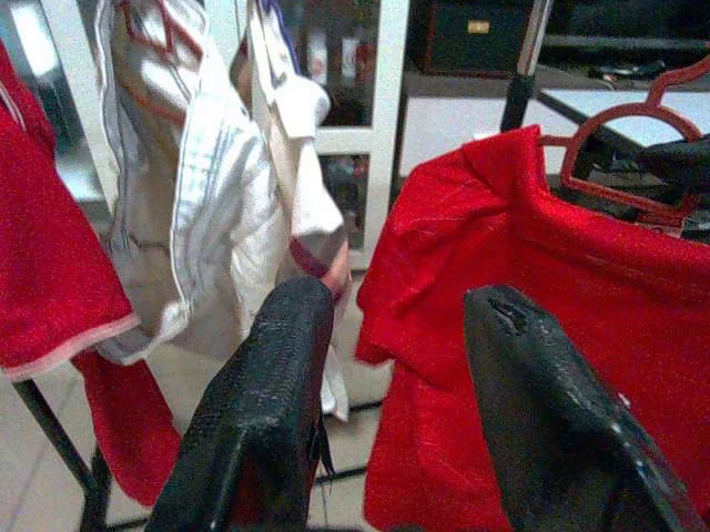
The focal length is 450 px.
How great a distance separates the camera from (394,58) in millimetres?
1088

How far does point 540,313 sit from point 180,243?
0.389 metres

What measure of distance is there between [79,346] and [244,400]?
386 millimetres

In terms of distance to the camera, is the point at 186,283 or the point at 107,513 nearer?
the point at 186,283

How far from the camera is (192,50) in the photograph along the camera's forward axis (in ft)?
1.361

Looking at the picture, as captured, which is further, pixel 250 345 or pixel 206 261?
pixel 206 261

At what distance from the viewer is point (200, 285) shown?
19.41 inches

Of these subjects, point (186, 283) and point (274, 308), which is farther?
point (186, 283)

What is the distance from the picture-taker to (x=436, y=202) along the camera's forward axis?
0.343 meters

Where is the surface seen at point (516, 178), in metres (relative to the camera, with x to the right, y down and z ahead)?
(0.108, -0.060, 0.308)

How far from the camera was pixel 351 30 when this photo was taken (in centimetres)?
107.5

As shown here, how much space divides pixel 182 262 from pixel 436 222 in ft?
0.800

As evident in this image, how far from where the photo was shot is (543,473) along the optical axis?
0.065 metres

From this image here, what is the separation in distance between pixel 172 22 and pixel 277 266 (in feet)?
0.841

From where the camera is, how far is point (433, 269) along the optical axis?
354mm

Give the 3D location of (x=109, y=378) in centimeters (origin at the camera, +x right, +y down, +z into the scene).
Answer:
(-29.1, 13.2, 53.0)

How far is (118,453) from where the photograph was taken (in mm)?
620
